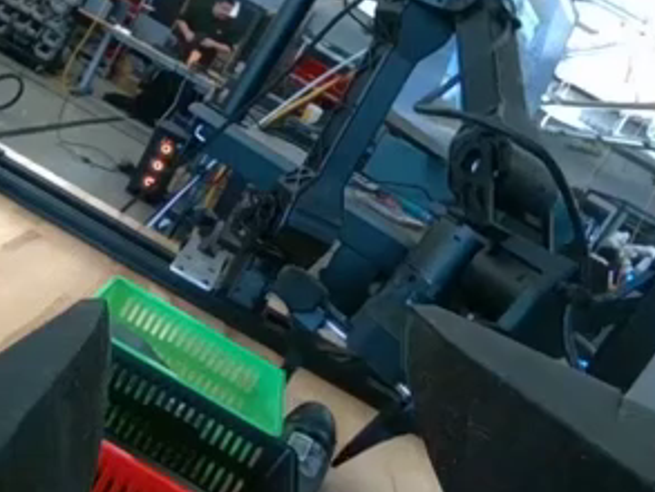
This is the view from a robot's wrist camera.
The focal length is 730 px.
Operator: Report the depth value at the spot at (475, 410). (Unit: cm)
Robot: It's 9 cm away.
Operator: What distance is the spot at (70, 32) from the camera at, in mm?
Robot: Approximately 4374 mm.
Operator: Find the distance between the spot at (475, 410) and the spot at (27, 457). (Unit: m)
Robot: 0.05 m or so.
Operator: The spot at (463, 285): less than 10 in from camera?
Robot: no
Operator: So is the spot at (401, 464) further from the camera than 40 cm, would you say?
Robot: yes
